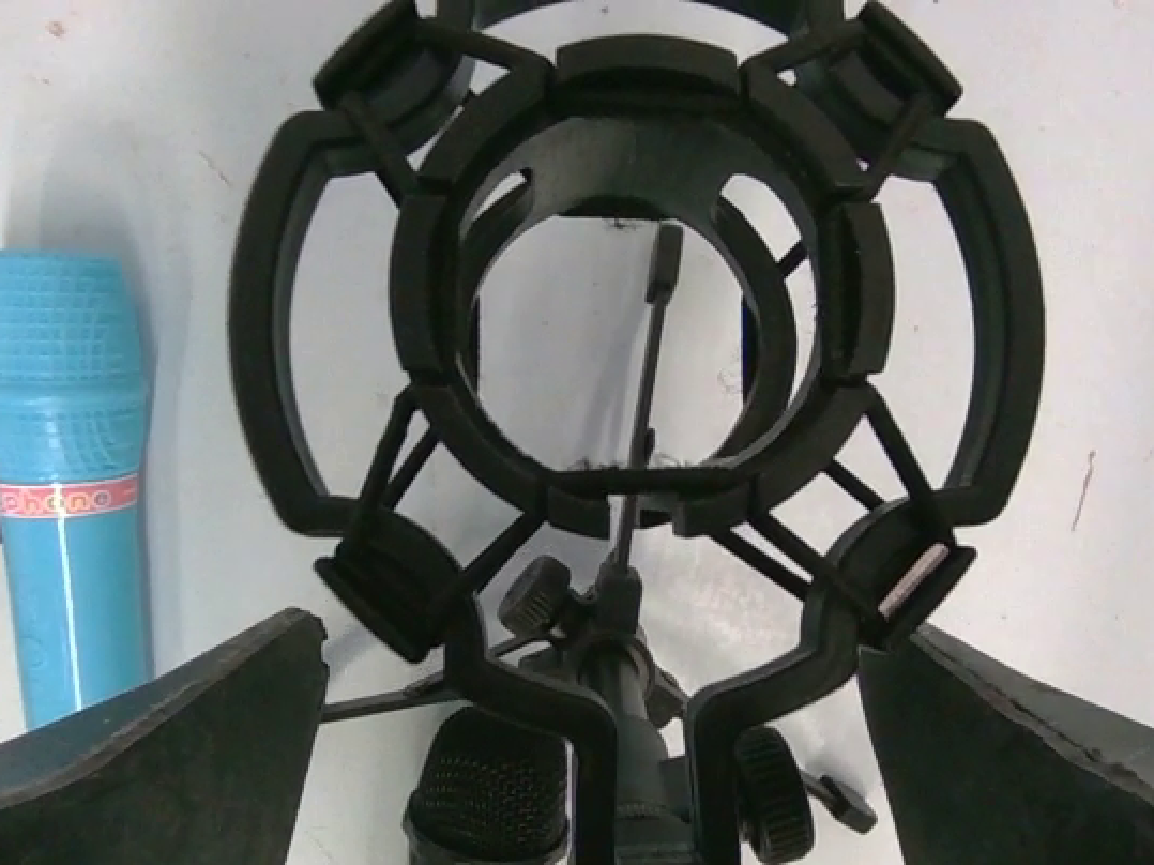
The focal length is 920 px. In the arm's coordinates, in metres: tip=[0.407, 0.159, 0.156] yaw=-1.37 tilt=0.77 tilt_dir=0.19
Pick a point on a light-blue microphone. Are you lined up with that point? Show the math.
Light-blue microphone: at (58, 386)
Going straight down, the gripper lands at: (588, 623)
Gap right in the image ≈ -0.139 m
Gap up in the image ≈ 0.040 m
Image right, in the arm's axes = (cos(yaw), sin(yaw)) = (cos(-1.37), sin(-1.37)) = (0.199, -0.980)
Image up, in the arm's axes = (-sin(yaw), cos(yaw)) = (0.980, 0.199)
Move = gap right × image right + gap up × image up = -0.139 × (0.199, -0.980) + 0.040 × (0.980, 0.199) = (0.012, 0.144) m
Target = tip + move = (0.407, 0.159) + (0.012, 0.144) = (0.419, 0.303) m
Distance to move = √(0.012² + 0.144²) = 0.144 m
Lined up (within 0.02 m)? 0.144 ≥ 0.02, so no
